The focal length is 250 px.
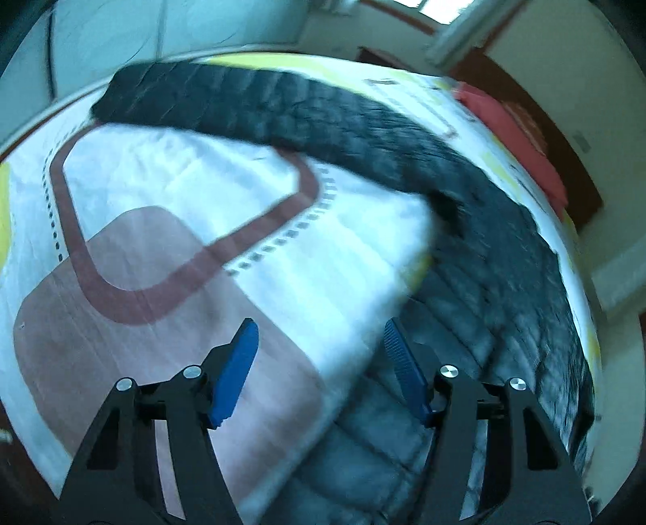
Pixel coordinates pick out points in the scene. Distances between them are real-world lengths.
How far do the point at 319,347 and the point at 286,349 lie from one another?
0.071 feet

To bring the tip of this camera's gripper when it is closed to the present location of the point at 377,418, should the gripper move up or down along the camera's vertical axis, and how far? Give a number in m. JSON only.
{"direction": "down", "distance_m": 0.059}

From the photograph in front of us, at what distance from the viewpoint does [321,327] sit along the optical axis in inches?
6.38

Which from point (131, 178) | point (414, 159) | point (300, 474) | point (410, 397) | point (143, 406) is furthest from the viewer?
point (414, 159)

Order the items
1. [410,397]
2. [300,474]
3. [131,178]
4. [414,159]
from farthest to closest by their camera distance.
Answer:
[414,159] > [131,178] > [300,474] > [410,397]

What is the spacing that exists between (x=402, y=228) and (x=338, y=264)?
8.9 cm

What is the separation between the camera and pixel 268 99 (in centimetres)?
23.5

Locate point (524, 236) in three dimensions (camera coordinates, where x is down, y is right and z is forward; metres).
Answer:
(-0.045, 0.352, 0.326)

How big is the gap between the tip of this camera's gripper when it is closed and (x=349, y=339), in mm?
44

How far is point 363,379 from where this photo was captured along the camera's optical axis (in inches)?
5.47

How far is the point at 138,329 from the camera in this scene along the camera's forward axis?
0.111 m

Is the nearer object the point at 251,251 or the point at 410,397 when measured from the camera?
the point at 410,397

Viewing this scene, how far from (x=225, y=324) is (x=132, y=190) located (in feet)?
0.429

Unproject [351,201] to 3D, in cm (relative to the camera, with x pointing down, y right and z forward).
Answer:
(-5.6, 2.7, 22.8)

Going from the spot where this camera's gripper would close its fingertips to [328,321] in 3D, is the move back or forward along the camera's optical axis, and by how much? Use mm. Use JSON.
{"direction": "forward", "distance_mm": 36}

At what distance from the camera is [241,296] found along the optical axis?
148 mm

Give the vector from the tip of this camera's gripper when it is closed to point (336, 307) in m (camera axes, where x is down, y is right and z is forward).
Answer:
(-0.002, 0.010, 0.043)

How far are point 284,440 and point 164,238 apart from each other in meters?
0.150

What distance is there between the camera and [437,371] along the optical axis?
0.238ft

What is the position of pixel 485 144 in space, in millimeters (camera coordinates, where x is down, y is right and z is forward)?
(-412, 573, 663)

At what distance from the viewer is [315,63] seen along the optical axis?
0.388 metres

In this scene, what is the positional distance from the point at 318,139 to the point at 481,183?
25.6 centimetres

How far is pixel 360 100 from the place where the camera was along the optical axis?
306mm

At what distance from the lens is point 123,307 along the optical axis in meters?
0.111

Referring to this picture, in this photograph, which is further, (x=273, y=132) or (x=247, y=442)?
(x=273, y=132)

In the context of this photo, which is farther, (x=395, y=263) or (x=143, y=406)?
(x=395, y=263)

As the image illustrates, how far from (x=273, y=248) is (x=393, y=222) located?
12.8 cm
